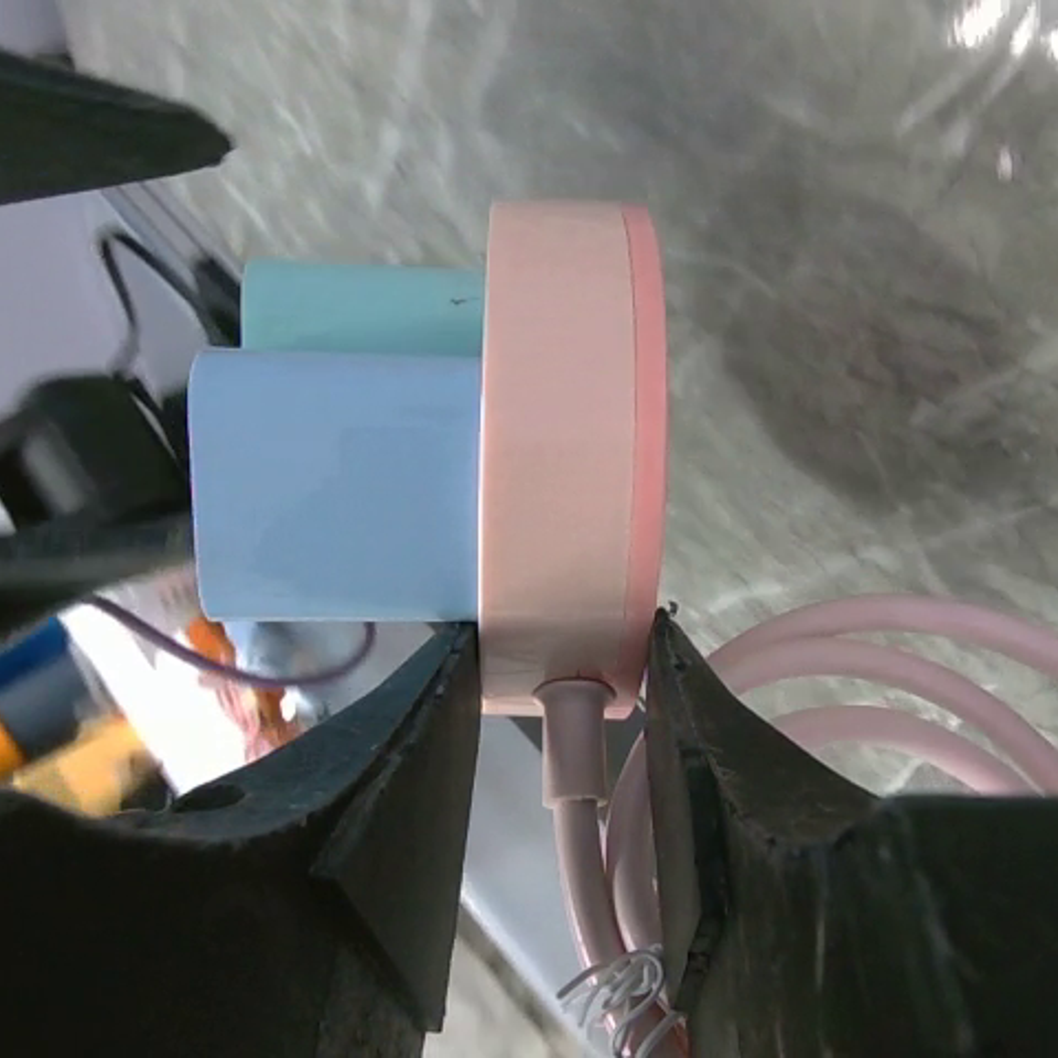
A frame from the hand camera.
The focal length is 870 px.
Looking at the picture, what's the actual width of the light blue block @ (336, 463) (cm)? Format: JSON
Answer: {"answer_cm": 4.1}
